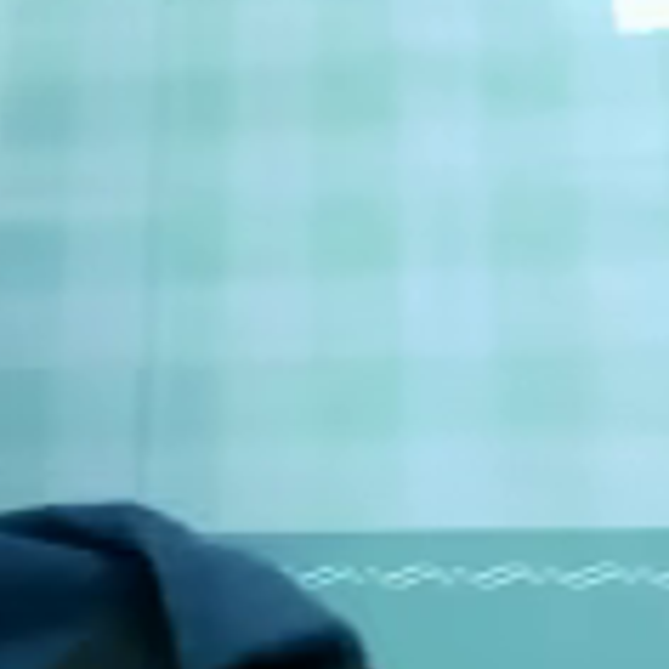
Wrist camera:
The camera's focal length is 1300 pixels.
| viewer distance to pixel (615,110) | 0.596 m |
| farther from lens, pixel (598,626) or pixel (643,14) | pixel (643,14) |
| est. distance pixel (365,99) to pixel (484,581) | 0.232 m |
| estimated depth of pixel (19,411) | 0.577 m |
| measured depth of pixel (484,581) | 0.523 m |
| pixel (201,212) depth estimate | 0.602 m |
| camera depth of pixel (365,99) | 0.616 m |
